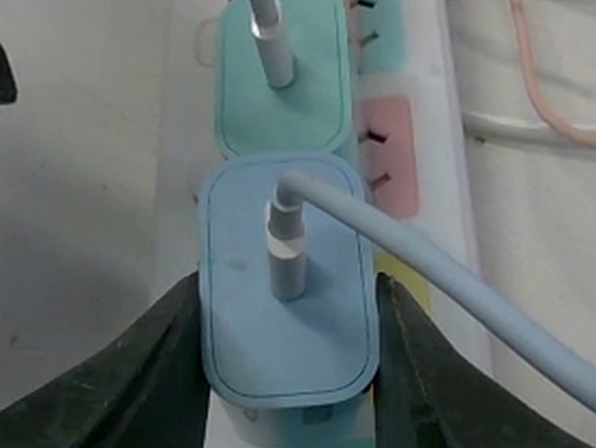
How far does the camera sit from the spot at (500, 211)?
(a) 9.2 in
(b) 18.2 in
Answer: (a)
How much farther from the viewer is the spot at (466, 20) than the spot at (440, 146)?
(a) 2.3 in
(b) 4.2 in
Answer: (a)
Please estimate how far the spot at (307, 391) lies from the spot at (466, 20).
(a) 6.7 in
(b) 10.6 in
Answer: (a)
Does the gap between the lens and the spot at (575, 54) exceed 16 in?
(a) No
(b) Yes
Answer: (a)
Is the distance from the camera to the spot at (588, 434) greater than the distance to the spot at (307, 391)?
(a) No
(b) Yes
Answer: (b)
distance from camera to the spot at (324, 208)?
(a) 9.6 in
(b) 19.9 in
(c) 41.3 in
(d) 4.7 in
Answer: (d)
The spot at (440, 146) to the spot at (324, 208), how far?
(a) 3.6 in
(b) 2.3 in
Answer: (a)
